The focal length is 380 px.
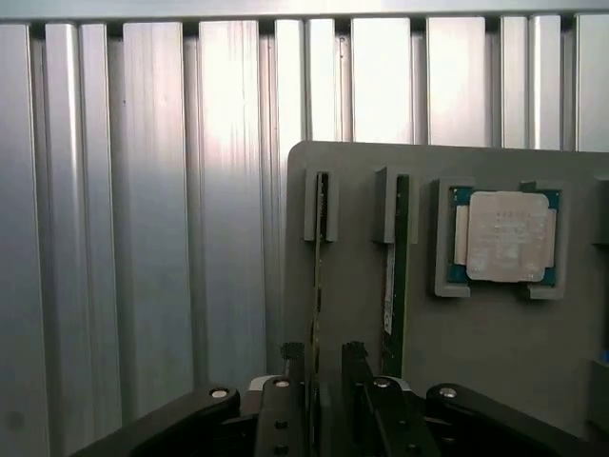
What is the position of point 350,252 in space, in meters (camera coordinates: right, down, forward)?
(0.024, 0.010, 0.191)

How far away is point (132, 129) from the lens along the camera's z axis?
0.649ft

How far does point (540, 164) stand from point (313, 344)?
14.9 centimetres

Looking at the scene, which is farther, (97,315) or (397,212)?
(97,315)

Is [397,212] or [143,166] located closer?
[397,212]

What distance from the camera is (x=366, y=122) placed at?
19.7 centimetres

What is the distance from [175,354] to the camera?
0.657 ft

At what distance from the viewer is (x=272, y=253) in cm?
19.9

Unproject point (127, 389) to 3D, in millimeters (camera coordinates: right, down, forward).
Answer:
(-95, 85, 201)

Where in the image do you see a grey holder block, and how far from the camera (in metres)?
(448,361), 0.193 metres

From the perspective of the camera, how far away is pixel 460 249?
0.18 m

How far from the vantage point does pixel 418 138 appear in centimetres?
19.8

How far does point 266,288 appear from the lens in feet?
0.66

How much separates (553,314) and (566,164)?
0.257ft

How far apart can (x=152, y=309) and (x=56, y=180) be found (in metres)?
0.09

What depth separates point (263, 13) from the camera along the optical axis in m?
0.20

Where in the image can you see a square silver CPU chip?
(504, 236)

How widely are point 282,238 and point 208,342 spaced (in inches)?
2.68

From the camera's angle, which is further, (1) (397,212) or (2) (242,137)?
(2) (242,137)
